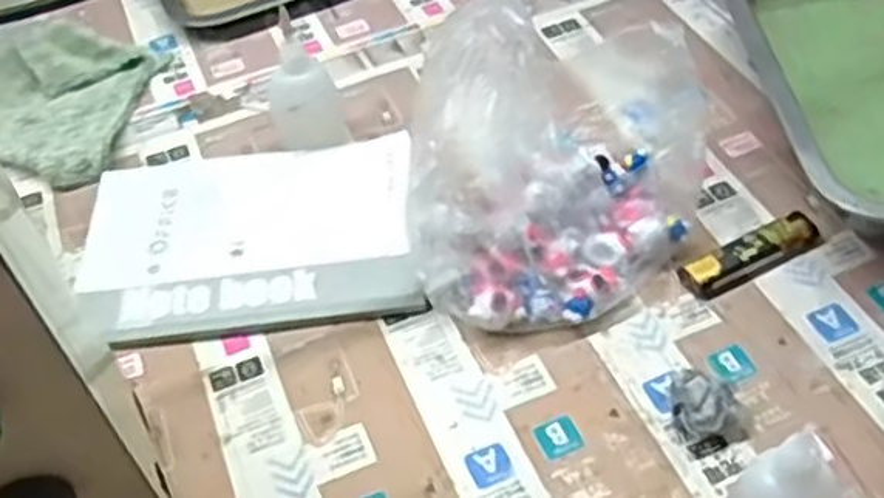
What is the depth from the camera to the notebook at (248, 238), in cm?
55.7
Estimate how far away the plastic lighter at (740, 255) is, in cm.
50.8
